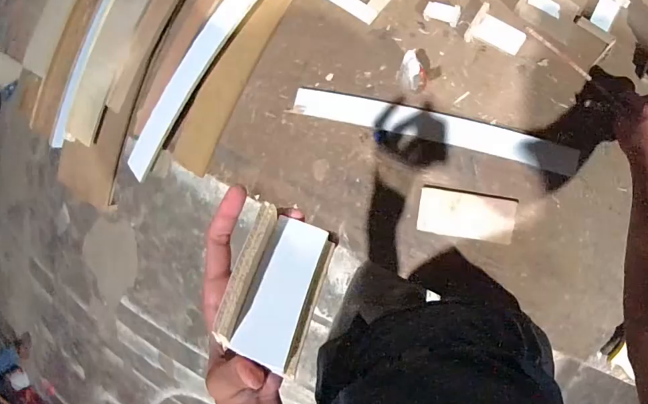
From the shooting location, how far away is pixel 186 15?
729 mm

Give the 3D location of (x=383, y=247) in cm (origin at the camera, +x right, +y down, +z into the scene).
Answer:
(9.5, 7.3, 66.0)

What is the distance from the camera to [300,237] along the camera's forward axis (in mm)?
265

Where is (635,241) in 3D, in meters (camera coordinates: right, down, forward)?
(0.372, 0.042, 0.394)

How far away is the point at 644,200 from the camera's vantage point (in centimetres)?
40.9

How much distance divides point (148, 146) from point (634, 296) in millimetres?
816

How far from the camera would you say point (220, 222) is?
0.297m

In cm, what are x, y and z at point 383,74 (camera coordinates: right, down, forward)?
(8.8, -20.7, 64.8)

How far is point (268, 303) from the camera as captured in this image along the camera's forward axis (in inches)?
9.51

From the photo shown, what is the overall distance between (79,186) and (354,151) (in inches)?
24.45

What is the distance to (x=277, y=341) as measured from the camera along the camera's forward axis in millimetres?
230

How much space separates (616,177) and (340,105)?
462 mm

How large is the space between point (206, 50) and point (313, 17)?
19.9cm

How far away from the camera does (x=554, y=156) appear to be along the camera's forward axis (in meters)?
0.561

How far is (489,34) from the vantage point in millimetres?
576

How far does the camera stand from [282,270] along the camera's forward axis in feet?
0.827

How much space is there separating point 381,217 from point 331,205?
8.8 cm

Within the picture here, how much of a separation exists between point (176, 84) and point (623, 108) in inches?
30.54
